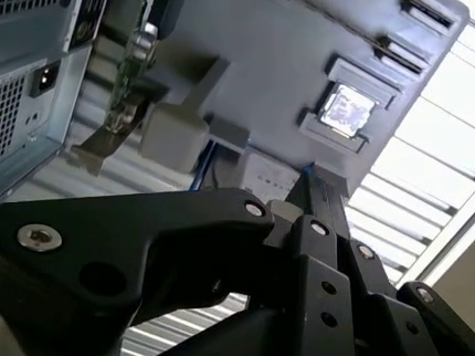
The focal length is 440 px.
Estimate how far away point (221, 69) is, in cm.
31.1
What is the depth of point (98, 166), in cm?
24.9
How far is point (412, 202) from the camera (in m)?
0.40
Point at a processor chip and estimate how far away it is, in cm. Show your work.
Position in the image: (348, 108)
Opposite edges: (326, 101), (366, 121)
Size in the image = sqrt((366 - 326)**2 + (121 - 101)**2) = 45 px
Physical size ~ 3.6 cm
Depth = focal length * physical size / size in the image = 440 * 3.6 / 45 = 35.2 cm
